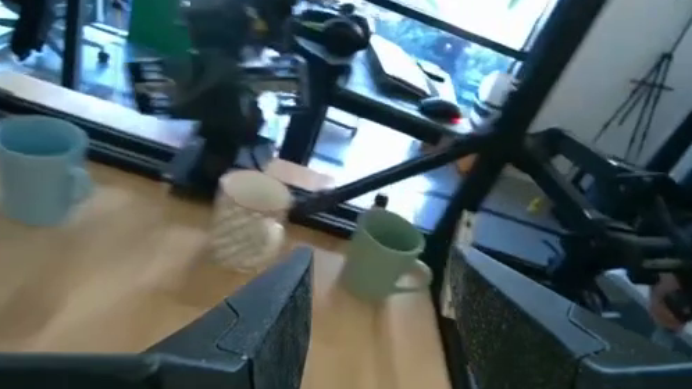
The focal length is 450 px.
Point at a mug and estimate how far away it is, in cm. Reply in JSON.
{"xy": [36, 143], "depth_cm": 51.2}
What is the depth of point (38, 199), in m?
0.48
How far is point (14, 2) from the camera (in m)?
2.25
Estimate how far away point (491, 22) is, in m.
3.48
